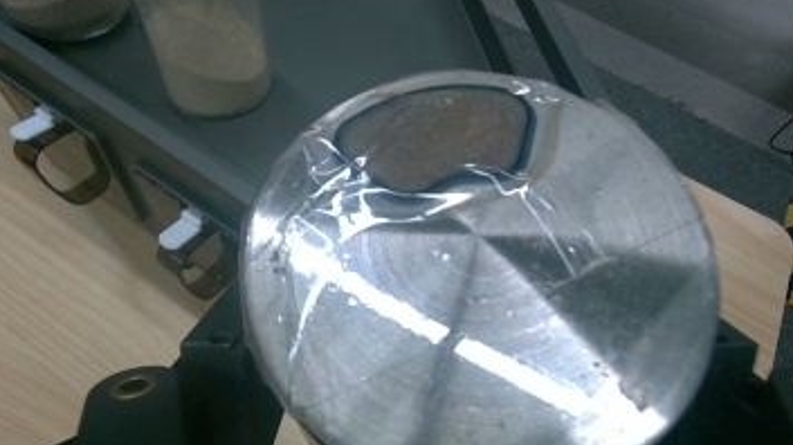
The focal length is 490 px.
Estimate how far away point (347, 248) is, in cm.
6.6
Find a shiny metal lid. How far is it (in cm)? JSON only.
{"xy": [488, 297], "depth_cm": 6.4}
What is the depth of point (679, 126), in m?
1.38
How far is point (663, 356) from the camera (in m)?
0.06
